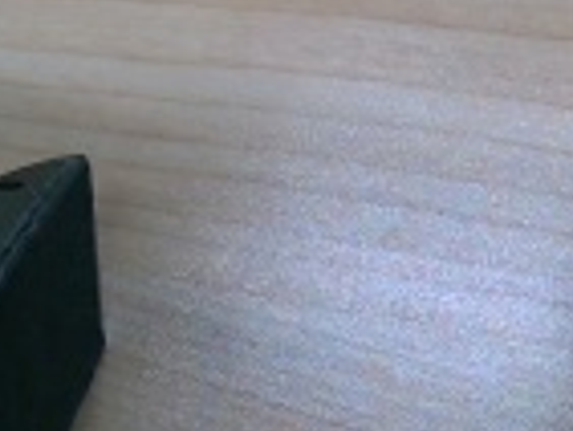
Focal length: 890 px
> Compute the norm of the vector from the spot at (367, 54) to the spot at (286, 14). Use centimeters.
approx. 1.4 centimetres
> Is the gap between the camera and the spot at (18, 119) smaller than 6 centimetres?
no
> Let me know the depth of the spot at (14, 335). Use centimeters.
approx. 7.2 centimetres
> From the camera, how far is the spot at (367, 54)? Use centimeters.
approx. 12.4 centimetres
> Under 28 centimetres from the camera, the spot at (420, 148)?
yes
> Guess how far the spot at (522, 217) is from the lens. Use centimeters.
approx. 11.2 centimetres
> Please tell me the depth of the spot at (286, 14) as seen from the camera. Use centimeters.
approx. 12.8 centimetres
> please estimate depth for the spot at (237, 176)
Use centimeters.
approx. 11.6 centimetres
